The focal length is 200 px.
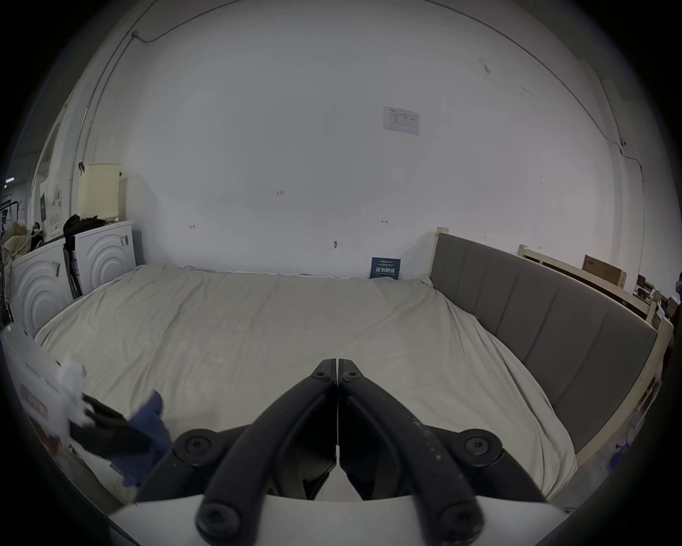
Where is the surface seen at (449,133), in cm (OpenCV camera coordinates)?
(68.1, -88.6, 95.1)

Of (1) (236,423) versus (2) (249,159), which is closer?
(1) (236,423)

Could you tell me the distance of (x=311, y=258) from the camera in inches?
46.76

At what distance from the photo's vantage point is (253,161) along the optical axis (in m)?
1.004

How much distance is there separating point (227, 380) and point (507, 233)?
176.2 cm

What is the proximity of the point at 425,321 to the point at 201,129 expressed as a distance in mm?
1696

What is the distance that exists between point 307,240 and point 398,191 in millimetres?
606

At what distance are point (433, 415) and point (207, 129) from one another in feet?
5.722

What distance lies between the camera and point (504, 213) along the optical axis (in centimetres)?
109.9

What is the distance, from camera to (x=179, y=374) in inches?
13.49

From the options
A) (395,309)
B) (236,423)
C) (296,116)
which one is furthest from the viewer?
(296,116)

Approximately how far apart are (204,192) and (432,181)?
4.703ft

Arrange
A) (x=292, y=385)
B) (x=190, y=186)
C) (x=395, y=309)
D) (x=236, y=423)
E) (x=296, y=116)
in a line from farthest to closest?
(x=190, y=186)
(x=296, y=116)
(x=395, y=309)
(x=292, y=385)
(x=236, y=423)

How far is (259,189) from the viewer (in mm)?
1058

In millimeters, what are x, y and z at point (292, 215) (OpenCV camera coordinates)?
(-282, -332, 1111)

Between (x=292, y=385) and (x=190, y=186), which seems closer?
(x=292, y=385)

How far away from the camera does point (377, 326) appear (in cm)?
64.6

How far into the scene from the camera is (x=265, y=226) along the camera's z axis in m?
1.126

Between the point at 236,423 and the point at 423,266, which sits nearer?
the point at 236,423

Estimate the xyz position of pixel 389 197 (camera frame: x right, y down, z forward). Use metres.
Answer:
(0.278, -0.436, 1.090)

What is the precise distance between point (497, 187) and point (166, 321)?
193.7 cm

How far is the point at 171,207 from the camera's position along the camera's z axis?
1.054 meters

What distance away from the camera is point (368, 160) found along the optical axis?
1.023 metres
